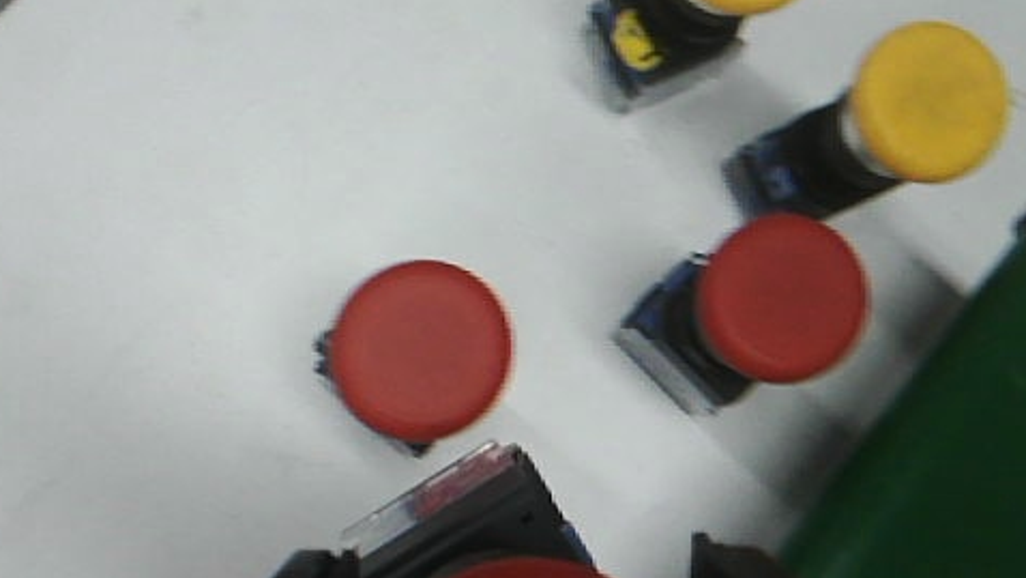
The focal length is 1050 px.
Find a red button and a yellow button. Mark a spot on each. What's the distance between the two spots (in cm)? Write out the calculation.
Red button: pixel (782, 301), depth ≈ 22.8 cm
Yellow button: pixel (930, 93), depth ≈ 24.0 cm
Difference across the image ≈ 6.0 cm
Depth difference = 24.0 − 22.8 = 1.2 cm
Total distance = √(difference across the image² + depth difference²) = √(6.0² + 1.2²) = 6.1 cm
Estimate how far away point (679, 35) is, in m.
0.268
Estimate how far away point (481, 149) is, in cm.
29.8
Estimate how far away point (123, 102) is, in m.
0.281
